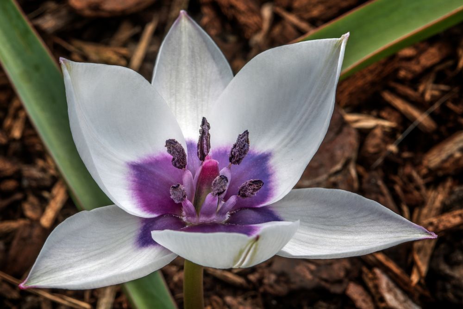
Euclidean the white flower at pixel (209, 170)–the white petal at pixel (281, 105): 0.7 inches
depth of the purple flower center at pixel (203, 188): 5.1 inches
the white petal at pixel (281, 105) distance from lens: 5.2 inches
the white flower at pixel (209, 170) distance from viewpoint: 5.1 inches
